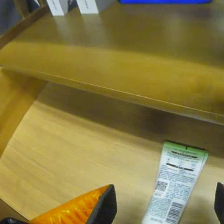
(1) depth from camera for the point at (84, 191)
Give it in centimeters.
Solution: It's about 24.7 cm away.
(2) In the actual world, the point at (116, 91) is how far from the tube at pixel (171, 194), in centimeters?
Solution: About 13.3 cm apart.
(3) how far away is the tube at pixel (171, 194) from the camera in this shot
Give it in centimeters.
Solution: Close to 19.0 cm.
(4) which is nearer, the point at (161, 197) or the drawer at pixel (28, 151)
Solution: The point at (161, 197) is the nearer one.
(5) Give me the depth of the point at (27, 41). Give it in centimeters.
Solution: It's 26.9 cm away.
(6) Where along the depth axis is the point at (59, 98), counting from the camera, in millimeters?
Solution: I'd say 353 mm.
